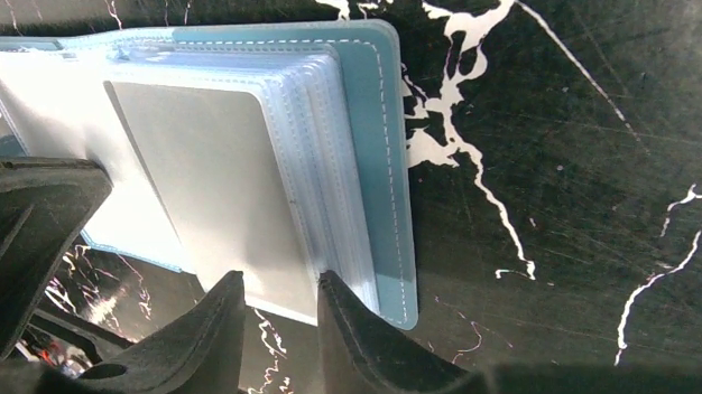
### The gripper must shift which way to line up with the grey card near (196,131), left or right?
left

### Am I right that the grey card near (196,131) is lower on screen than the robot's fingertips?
no

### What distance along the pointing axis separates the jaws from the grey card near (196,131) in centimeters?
1.9 centimetres

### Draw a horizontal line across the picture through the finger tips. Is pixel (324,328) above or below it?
below

